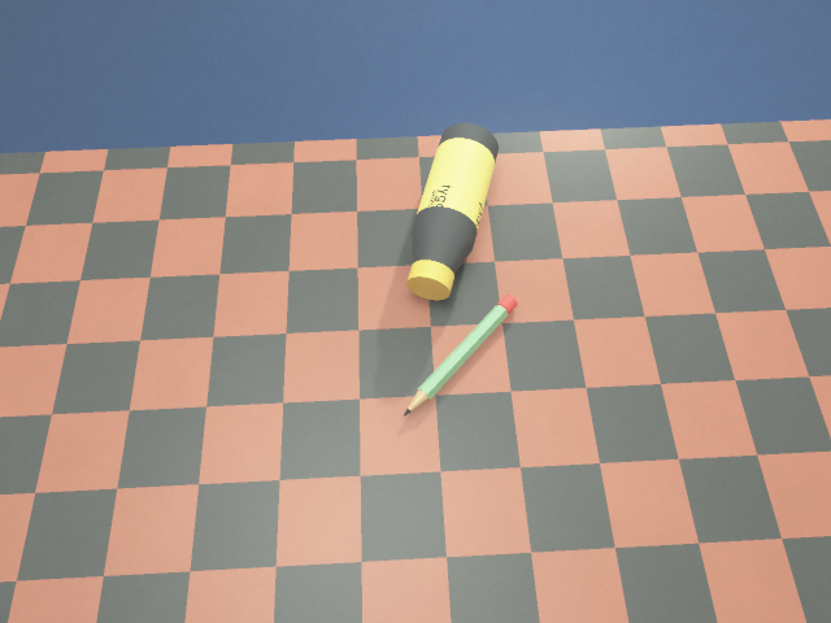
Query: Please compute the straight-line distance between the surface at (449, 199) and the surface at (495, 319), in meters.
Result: 0.09
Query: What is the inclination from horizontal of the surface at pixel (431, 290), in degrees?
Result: 90
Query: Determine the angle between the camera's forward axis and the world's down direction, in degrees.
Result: 26
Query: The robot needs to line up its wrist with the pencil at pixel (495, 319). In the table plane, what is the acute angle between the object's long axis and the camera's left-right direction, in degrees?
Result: 48
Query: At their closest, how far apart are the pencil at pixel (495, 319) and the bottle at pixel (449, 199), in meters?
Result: 0.03
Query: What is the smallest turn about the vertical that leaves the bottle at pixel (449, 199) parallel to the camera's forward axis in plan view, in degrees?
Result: 15
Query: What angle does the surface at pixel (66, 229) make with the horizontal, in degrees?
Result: 0
